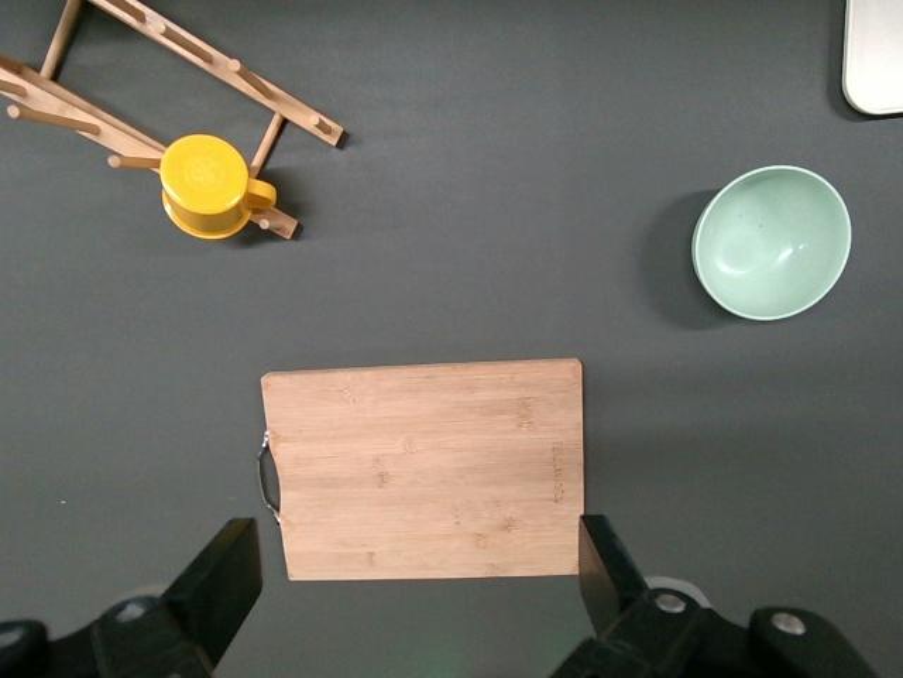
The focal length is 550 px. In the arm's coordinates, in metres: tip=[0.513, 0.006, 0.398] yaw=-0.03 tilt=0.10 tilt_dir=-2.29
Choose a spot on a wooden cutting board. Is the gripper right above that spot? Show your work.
Wooden cutting board: at (421, 472)
Where the gripper would land: (470, 341)
Gap right in the picture ≈ -0.054 m
Gap up in the picture ≈ -0.139 m
Picture right, in the arm's axes = (cos(yaw), sin(yaw)) = (cos(-0.03), sin(-0.03)) = (1.000, -0.030)
Picture up, in the arm's axes = (-sin(yaw), cos(yaw)) = (0.030, 1.000)
Move = gap right * picture right + gap up * picture up = -0.054 * (1.000, -0.030) + (-0.139) * (0.030, 1.000) = (-0.058, -0.137) m
Goal = tip + move = (0.513, 0.006) + (-0.058, -0.137) = (0.455, -0.131) m
Distance to move = sqrt((-0.058)^2 + (-0.137)^2) = 0.149 m
Lined up (within 0.02 m)? 0.149 >= 0.02, so no
